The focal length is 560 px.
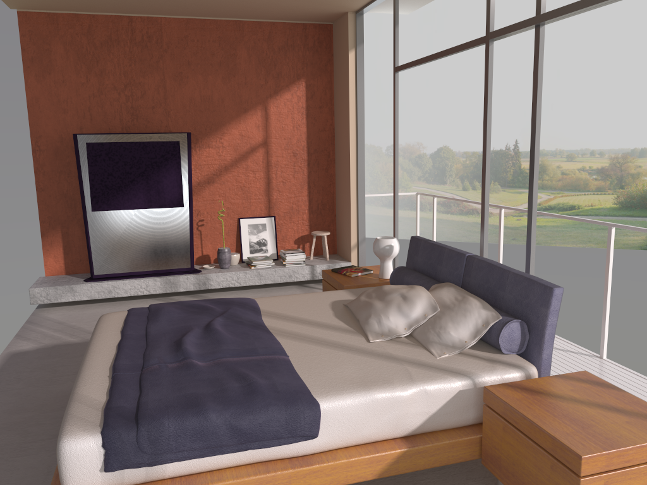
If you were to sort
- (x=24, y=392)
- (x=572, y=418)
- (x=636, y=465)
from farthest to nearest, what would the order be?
(x=24, y=392) > (x=572, y=418) > (x=636, y=465)

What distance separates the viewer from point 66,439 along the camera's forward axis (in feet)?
7.24

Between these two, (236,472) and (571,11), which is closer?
(236,472)

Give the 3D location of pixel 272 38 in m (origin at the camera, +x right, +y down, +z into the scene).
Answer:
(-0.61, -2.43, 6.69)

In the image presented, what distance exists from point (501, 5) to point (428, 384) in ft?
71.3

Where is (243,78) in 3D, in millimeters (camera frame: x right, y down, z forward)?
(-951, -1951, 6668)

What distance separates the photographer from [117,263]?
6.13 metres

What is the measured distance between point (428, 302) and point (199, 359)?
1.34 meters

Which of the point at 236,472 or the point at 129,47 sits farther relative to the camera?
the point at 129,47

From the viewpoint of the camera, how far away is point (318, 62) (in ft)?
22.6

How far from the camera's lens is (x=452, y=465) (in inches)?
116

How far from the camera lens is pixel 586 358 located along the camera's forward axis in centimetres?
415

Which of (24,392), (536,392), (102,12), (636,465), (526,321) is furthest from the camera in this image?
(102,12)

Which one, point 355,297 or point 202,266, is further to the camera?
point 202,266

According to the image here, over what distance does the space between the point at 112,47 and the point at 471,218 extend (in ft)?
61.1

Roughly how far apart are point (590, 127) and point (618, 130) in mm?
923

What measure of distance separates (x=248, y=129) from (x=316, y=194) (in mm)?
1181

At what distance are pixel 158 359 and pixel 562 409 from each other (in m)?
1.92

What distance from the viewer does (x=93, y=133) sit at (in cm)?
595

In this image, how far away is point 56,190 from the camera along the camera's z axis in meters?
6.28

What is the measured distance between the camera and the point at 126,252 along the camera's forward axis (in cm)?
615

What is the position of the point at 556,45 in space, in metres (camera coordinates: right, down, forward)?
(8.56, -7.26, 20.59)

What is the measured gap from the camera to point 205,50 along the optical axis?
6.50 m
